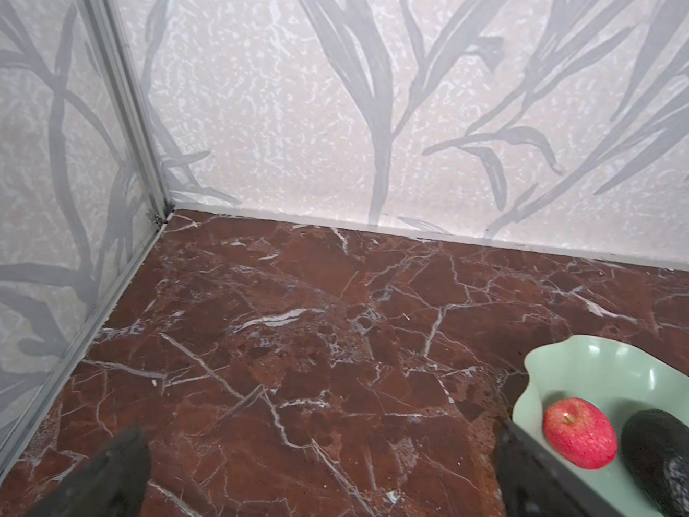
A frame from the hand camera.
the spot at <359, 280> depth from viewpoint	53.0 centimetres
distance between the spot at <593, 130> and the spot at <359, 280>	38.5 centimetres
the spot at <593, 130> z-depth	51.4 centimetres
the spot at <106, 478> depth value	7.5 centimetres
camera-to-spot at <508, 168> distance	56.0 centimetres
